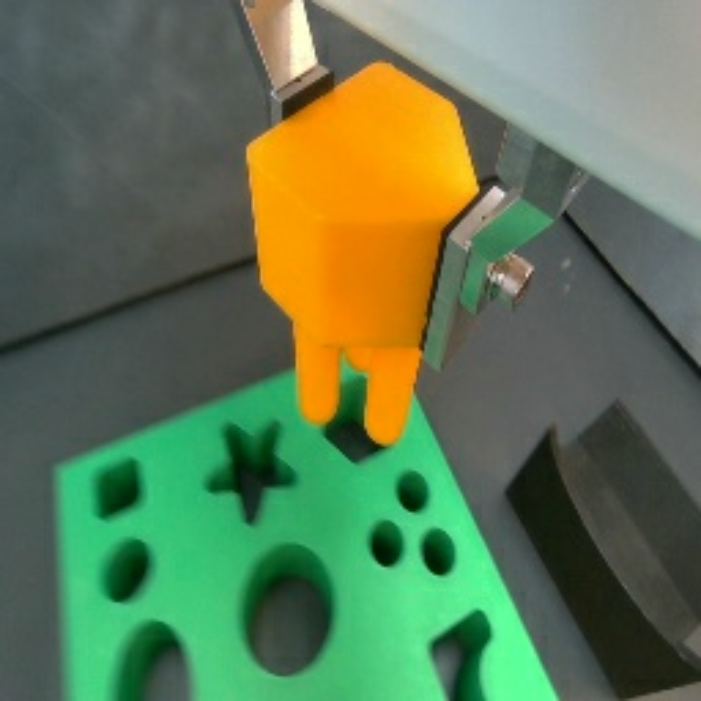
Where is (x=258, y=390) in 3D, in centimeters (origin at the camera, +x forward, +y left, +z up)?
(29.8, 5.8, -1.9)

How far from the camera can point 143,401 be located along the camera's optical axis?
34.3 centimetres

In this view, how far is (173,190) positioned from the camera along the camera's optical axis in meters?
0.382

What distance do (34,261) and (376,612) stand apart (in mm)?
336

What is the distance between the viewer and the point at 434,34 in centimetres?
7.7

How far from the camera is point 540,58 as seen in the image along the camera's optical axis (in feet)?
0.213

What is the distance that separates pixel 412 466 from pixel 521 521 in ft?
0.347

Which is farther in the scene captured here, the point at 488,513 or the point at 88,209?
the point at 88,209

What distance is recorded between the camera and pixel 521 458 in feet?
1.141

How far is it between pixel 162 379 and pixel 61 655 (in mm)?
157

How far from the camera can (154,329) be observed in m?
0.375

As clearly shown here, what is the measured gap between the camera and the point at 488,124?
54.5 cm

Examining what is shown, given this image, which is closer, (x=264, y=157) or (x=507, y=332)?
(x=264, y=157)

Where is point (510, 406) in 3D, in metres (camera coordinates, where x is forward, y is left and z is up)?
(0.371, -0.146, -0.035)

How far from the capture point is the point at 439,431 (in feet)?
1.160

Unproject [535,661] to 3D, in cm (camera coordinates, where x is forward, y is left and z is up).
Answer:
(23.3, -10.6, -12.7)

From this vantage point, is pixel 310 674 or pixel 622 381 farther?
pixel 622 381

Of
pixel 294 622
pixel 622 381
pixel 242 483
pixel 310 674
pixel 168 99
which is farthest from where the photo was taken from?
pixel 622 381

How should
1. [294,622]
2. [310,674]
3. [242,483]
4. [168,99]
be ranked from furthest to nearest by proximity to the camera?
[168,99] > [242,483] > [294,622] > [310,674]

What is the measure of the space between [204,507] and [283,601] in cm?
7.2

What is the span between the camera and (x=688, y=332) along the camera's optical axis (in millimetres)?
412

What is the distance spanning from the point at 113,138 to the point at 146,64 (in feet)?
0.180

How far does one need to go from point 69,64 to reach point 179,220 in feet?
0.390
